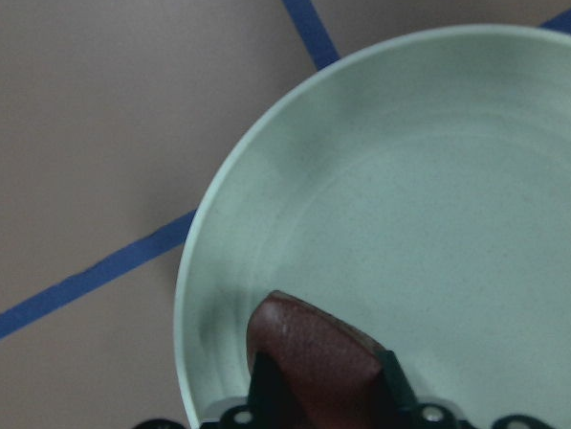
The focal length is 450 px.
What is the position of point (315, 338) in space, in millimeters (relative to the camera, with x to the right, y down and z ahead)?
(9, 39, 141)

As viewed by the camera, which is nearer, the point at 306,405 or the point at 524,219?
the point at 306,405

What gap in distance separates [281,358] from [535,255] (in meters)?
0.110

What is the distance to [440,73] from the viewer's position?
16.5 centimetres

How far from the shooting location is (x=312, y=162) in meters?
0.182

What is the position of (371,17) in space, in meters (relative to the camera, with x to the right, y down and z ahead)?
(0.035, -0.080, 0.181)

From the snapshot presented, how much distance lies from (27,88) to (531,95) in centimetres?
21.0

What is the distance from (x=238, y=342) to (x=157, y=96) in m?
0.111

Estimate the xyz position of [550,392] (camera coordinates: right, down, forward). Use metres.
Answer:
(0.107, 0.072, 0.177)

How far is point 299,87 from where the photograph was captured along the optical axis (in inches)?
6.61

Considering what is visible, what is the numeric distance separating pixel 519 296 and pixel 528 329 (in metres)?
0.014

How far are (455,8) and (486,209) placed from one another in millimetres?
81

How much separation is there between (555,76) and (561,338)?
10.2 centimetres

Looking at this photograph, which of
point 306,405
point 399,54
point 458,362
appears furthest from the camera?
point 458,362

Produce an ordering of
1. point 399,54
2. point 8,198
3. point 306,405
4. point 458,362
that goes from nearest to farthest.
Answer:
1. point 306,405
2. point 399,54
3. point 458,362
4. point 8,198

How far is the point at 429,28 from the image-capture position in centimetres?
17.8

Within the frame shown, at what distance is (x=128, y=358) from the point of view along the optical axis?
0.201m

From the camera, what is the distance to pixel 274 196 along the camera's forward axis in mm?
184

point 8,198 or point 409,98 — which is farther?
point 8,198

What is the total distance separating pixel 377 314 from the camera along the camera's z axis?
0.185 meters

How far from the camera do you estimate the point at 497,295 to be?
0.178 m

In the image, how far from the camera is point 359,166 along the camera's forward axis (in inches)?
7.20

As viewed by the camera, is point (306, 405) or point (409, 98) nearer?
point (306, 405)
